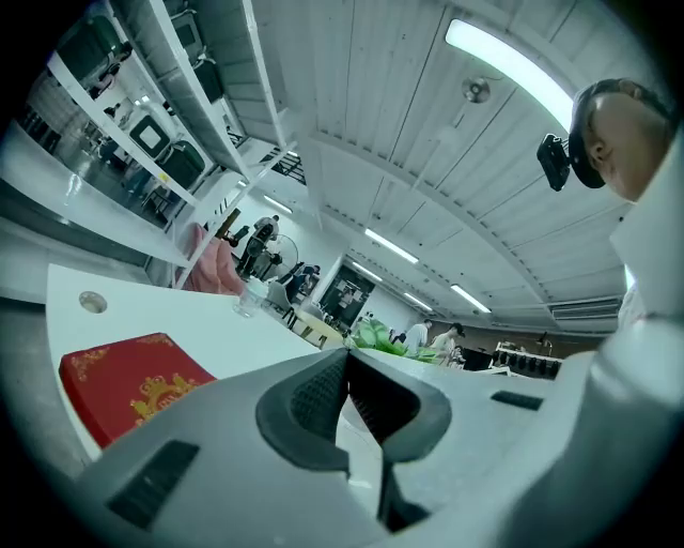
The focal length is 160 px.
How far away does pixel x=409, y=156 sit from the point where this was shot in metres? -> 1.61
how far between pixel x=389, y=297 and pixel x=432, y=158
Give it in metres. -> 3.83
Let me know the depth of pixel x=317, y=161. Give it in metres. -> 2.49
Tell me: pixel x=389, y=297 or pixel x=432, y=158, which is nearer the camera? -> pixel x=432, y=158
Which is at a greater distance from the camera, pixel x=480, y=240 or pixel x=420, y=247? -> pixel x=420, y=247
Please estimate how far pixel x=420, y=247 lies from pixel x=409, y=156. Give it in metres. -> 1.99
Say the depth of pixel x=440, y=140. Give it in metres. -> 1.04
